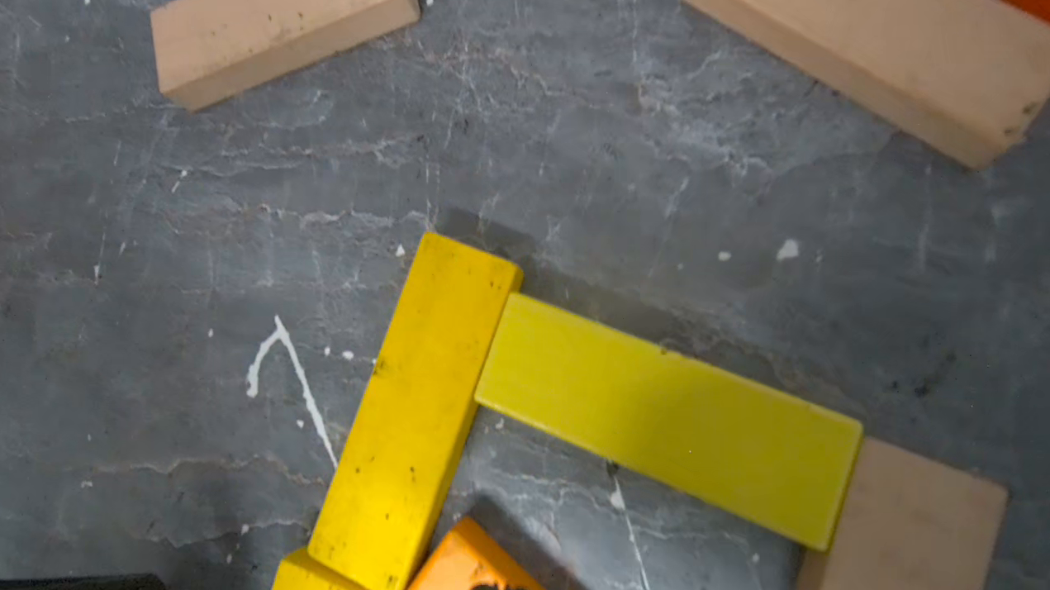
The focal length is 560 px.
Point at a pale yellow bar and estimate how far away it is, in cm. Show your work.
Position in the image: (669, 425)
Edge pixels: (494, 340), (845, 490)
Span in the image = sqrt((845 - 494)^2 + (490 - 340)^2) = 382 px
True span ≈ 8.9 cm
Depth = focal length * true span / span in the image = 560 * 8.9 / 382 = 13.0 cm
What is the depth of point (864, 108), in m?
0.15
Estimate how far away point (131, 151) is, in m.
0.20
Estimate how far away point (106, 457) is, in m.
0.18
